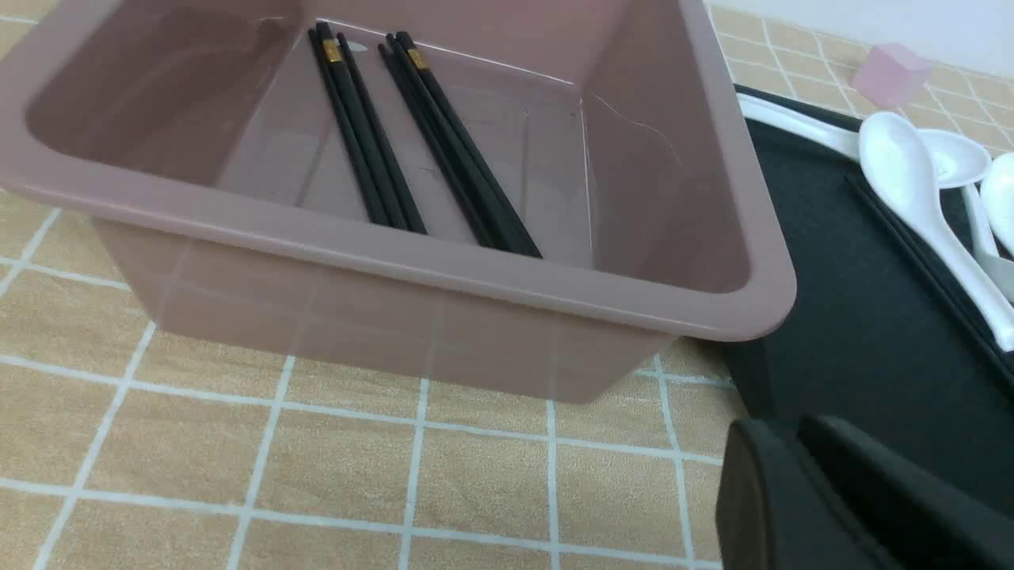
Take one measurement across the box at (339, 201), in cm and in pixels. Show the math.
True size: about 20.6 cm
Edges: (38, 201), (771, 201)
Size in pixels = 771 - 38 = 733 px
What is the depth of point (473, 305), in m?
0.200
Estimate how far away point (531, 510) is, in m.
0.227
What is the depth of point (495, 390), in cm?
25.4
